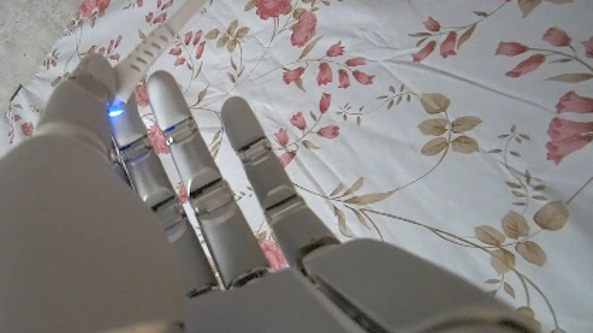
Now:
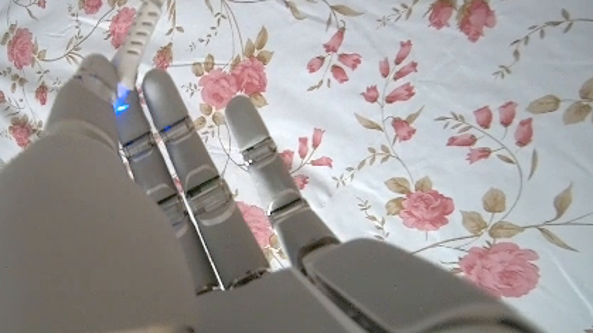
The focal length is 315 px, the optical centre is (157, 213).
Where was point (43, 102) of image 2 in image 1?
hidden
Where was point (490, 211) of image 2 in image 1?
out of view
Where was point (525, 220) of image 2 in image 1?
out of view
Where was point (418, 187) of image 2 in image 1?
out of view
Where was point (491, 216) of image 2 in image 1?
out of view
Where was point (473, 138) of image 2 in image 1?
out of view
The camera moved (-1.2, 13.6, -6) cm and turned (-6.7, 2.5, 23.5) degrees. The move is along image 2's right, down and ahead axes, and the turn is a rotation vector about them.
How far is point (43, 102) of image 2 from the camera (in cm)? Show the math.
Match in image 1: hidden, so can't triangulate
Depth by eye ≈ 66.2 cm
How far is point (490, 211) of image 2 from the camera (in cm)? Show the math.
Match in image 1: out of view, so can't triangulate
Depth by eye ≈ 34.8 cm
